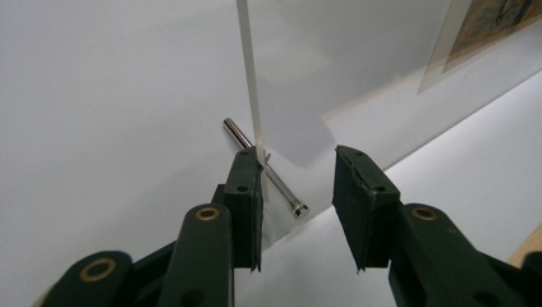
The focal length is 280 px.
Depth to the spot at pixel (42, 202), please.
approximately 0.135 meters

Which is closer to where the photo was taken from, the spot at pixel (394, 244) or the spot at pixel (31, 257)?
the spot at pixel (394, 244)

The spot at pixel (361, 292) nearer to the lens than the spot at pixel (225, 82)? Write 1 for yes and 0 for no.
1

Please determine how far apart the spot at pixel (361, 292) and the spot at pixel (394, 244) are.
approximately 0.086 meters

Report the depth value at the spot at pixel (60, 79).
approximately 0.172 meters

